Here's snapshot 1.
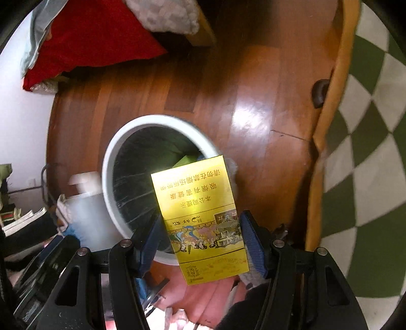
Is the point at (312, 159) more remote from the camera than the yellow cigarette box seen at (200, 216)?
Yes
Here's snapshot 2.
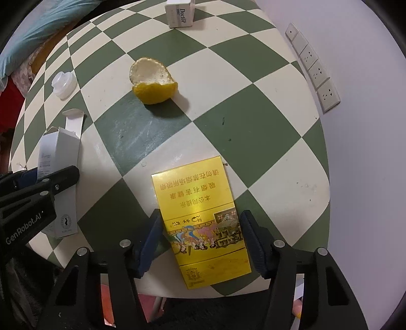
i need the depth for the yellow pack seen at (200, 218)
It's about 11.2 cm away.
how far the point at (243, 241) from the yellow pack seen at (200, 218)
My estimate is 3.9 cm.
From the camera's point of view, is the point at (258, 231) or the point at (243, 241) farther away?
The farther one is the point at (243, 241).
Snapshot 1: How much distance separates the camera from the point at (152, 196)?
Looks like 37.3 cm.
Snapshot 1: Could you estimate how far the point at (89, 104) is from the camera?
The point at (89, 104) sits about 67.6 cm away.
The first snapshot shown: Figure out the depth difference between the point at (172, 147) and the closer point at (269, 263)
Approximately 27.3 cm.
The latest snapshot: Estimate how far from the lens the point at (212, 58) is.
Depth: 15.7 cm.
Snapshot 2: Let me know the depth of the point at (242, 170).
It's roughly 14.0 cm from the lens.
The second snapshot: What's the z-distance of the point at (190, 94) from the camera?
Around 14.9 cm.
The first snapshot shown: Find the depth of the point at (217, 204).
11.1 cm.
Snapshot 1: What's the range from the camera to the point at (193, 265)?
11.1 cm from the camera.
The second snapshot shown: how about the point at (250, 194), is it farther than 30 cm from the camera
No
